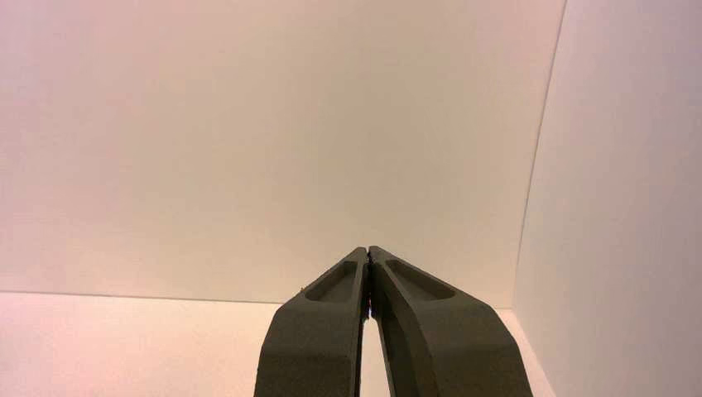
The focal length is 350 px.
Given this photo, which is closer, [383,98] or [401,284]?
[401,284]

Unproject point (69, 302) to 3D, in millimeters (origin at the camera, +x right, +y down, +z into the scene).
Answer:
(-552, 204, 696)

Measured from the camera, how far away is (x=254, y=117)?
56.0cm

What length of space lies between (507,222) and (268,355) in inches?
23.96

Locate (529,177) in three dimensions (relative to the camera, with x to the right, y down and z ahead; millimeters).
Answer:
(301, -38, 573)

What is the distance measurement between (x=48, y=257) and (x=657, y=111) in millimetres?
973

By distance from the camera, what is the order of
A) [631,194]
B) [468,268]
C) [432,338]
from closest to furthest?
[432,338] < [631,194] < [468,268]

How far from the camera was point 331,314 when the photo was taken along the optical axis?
81mm

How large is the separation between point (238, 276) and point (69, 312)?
33.0 centimetres

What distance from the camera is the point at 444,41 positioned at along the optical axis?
50.8 centimetres

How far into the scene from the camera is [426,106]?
0.54 meters

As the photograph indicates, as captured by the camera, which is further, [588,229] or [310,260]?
[310,260]

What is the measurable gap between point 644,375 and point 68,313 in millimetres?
893

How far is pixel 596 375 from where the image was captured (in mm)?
429

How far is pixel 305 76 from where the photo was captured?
1.752 ft

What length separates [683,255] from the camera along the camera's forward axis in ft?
1.05

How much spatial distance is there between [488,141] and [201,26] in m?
0.47

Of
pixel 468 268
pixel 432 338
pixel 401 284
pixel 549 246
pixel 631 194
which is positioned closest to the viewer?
pixel 432 338

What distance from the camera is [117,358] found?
22.32 inches

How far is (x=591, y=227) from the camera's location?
0.44 m

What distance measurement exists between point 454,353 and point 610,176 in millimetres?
447

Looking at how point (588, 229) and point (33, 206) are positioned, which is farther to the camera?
point (33, 206)

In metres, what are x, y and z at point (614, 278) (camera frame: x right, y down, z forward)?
(0.310, 0.090, 0.401)
